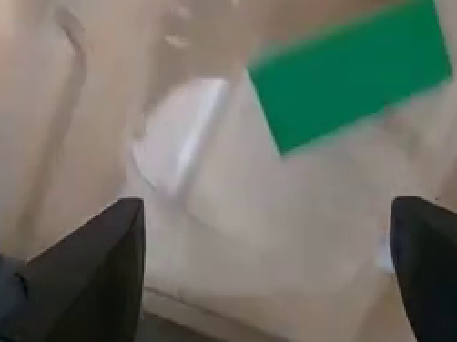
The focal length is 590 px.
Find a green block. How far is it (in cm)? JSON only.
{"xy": [345, 73], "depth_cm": 18.4}
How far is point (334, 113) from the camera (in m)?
0.185
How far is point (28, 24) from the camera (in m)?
0.208
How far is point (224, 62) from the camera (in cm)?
20.7
